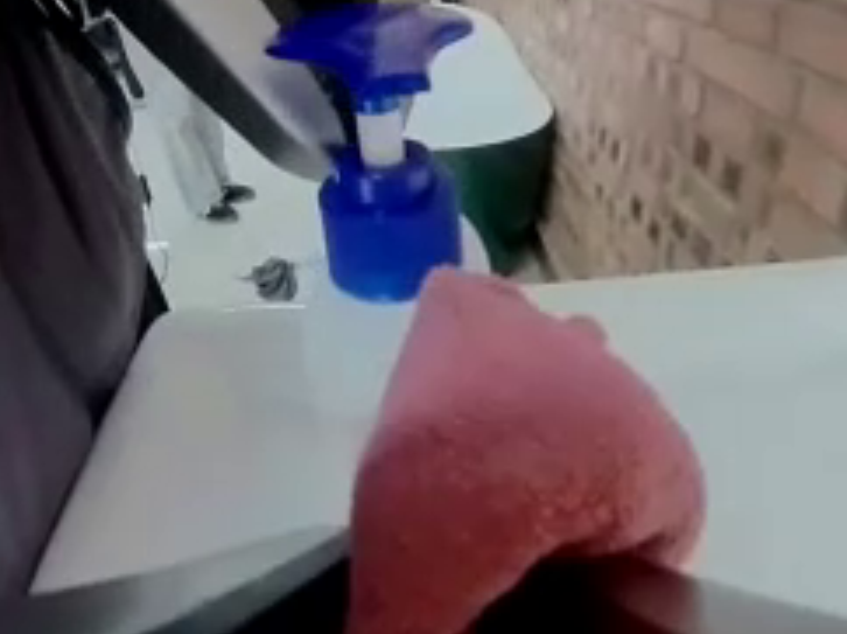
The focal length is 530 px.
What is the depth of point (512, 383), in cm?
8.6
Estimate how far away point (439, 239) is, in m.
0.116
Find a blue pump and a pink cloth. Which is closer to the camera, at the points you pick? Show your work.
Blue pump: pixel (386, 201), depth ≈ 11.1 cm
Pink cloth: pixel (519, 450), depth ≈ 7.7 cm
Compare the depths: 7.7 < 11.1
Closer to the camera: pink cloth
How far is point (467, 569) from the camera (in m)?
0.071
